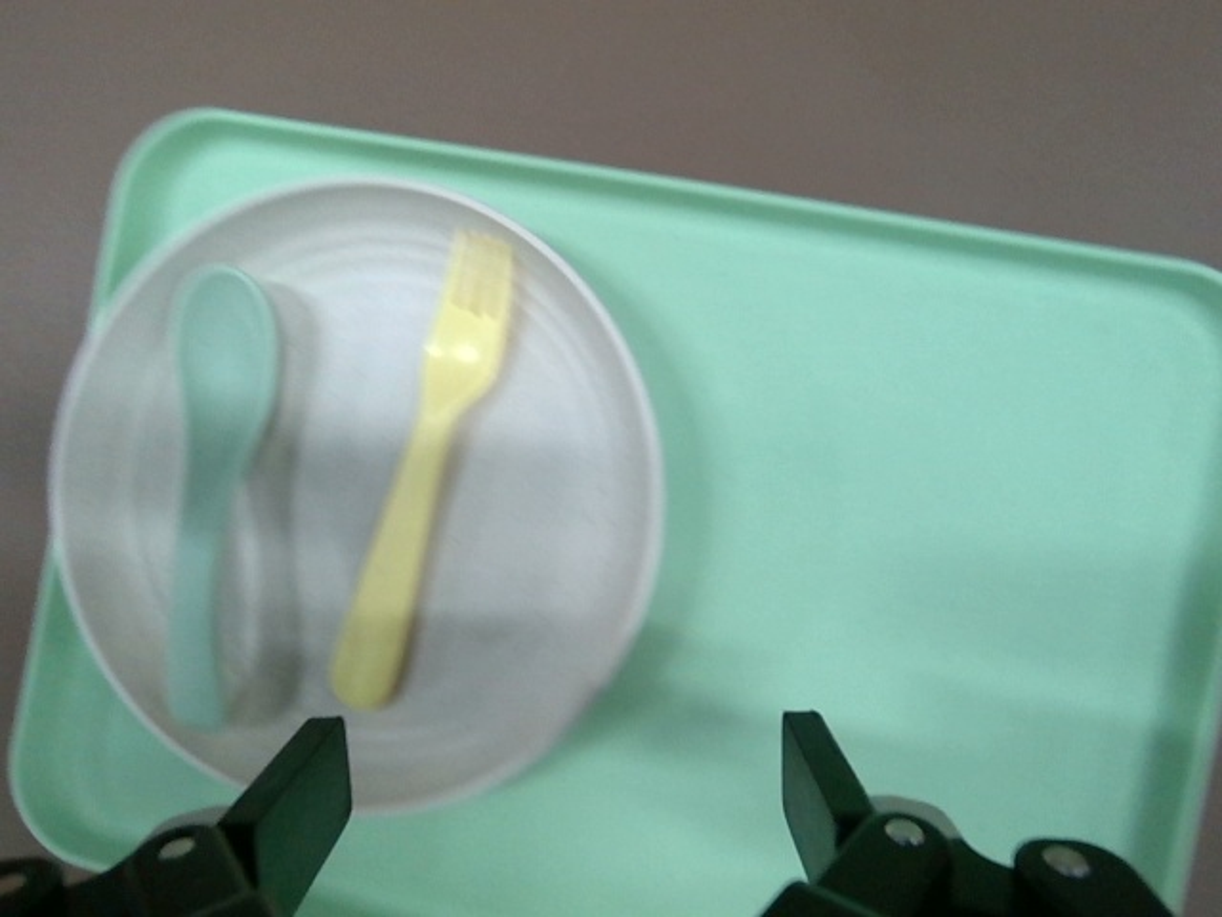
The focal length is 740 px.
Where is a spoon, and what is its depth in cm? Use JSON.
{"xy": [226, 342], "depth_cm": 23.6}
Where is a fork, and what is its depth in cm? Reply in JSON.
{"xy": [464, 344], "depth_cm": 23.3}
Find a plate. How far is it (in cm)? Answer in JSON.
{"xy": [537, 587], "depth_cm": 23.9}
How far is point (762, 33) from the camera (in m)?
0.24
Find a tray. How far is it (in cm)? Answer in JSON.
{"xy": [944, 434], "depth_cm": 22.9}
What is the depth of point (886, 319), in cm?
23.3
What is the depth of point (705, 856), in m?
0.23
